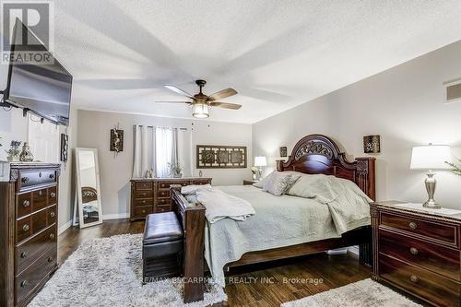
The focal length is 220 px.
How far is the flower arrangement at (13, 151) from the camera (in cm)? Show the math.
Opposite edges: (13, 140), (13, 161)
Physical size ~ 20.9 cm
Size in the image = 161 - 140 = 21 px
Depth = focal length * physical size / size in the image = 220 * 20.9 / 21 = 219.0 cm
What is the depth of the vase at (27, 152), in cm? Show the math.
Opposite edges: (26, 141), (26, 162)
Physical size ~ 20.2 cm
Size in the image = 162 - 141 = 21 px
Depth = focal length * physical size / size in the image = 220 * 20.2 / 21 = 211.6 cm
